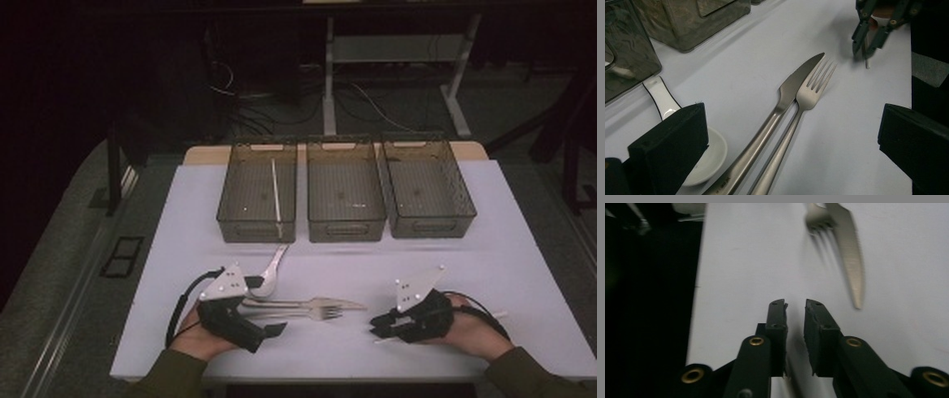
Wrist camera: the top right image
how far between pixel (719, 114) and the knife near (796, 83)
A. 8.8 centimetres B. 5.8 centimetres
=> A. 8.8 centimetres
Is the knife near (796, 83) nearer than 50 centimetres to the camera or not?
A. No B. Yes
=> B. Yes
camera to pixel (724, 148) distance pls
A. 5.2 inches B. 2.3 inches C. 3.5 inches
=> A. 5.2 inches
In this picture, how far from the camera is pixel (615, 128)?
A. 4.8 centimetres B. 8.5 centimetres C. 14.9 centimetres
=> C. 14.9 centimetres
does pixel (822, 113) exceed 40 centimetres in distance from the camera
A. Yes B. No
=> B. No
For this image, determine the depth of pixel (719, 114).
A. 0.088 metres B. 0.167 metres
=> B. 0.167 metres
